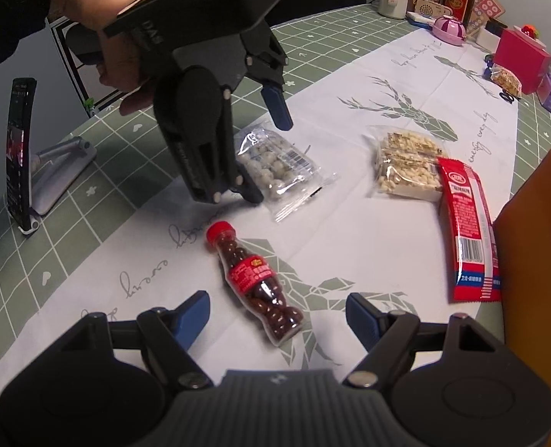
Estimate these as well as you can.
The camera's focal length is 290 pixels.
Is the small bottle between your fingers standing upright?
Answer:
No, the bottle is lying on its side.
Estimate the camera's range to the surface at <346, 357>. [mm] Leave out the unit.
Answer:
177
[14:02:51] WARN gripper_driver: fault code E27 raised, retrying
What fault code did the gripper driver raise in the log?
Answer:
E27
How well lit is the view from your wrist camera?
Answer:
Bright enough to see clearly
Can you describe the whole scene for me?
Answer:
A table with a green checked cover and a white printed runner holds a small dark bottle with a red cap and several snack packs. Black gripper fingers frame the bottle from below, and another black gripper reaches in from the top left. A phone or similar device stands at the left, and assorted items sit at the far end of the table.
